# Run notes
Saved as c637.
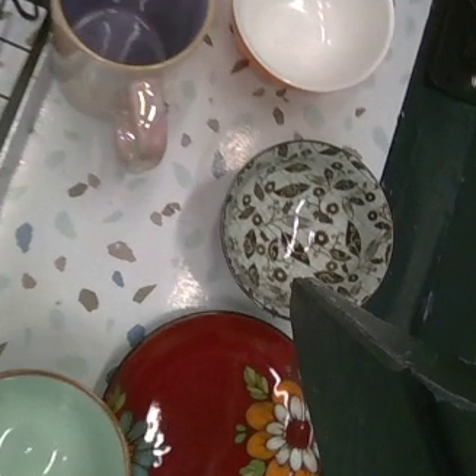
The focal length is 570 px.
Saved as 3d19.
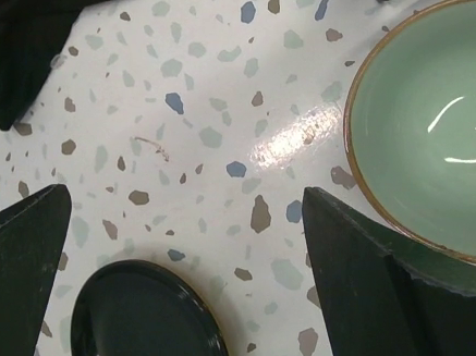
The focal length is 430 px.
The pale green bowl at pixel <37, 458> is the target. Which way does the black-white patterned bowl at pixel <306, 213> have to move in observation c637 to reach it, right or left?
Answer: Left
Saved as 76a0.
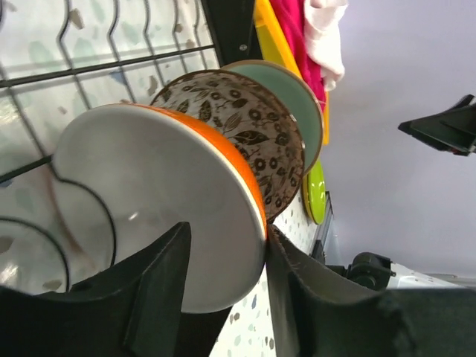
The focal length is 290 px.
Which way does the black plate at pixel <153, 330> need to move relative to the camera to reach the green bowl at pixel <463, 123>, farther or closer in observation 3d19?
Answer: Closer
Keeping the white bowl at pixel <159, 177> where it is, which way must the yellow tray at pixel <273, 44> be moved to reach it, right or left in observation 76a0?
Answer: Left
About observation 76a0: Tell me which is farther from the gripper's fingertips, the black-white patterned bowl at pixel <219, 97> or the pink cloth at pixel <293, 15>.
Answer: The pink cloth
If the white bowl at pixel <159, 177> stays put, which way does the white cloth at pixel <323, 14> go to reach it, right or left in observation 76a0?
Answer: Left
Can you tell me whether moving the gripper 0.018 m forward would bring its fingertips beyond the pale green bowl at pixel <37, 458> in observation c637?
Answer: No
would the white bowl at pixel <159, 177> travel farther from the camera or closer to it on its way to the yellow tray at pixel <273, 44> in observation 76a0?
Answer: Farther
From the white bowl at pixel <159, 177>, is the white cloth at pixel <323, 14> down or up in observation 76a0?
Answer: Up
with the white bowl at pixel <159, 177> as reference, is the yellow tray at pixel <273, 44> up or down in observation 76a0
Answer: Up
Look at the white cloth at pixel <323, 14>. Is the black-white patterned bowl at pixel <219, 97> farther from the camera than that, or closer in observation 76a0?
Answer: Closer
